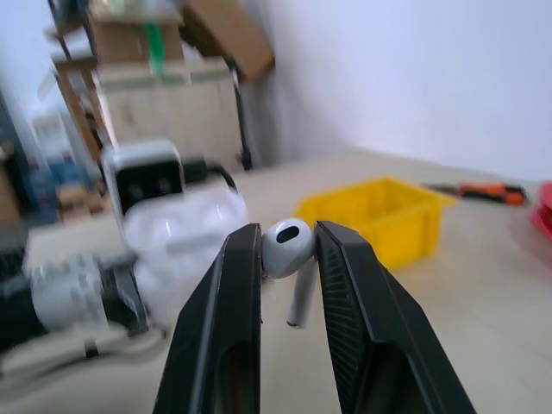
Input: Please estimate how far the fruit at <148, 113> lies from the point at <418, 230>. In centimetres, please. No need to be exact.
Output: Not in the image.
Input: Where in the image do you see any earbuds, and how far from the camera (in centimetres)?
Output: <286, 244>, 9 centimeters
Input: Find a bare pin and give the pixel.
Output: Not in view.
